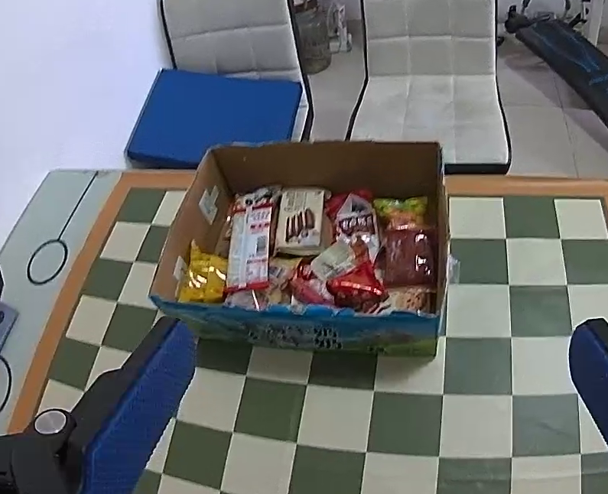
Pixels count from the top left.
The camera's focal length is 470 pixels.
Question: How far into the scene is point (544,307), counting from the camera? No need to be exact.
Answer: Estimated at 521 millimetres.

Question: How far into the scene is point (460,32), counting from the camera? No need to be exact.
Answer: Estimated at 1176 millimetres.

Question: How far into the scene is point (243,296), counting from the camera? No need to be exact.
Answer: Estimated at 572 millimetres.

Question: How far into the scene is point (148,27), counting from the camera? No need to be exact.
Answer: Estimated at 1151 millimetres.

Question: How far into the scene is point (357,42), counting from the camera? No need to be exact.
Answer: Estimated at 2236 millimetres.

